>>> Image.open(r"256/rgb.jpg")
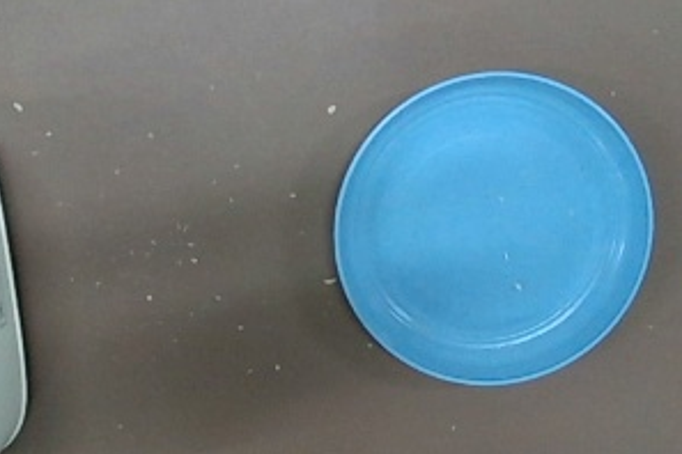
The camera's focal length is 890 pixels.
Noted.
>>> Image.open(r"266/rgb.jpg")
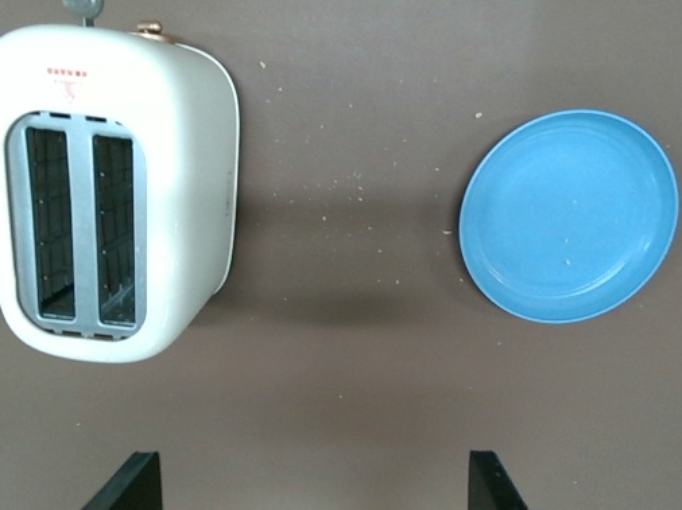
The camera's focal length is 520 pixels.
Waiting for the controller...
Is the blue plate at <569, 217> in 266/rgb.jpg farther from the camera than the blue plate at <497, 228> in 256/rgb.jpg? No
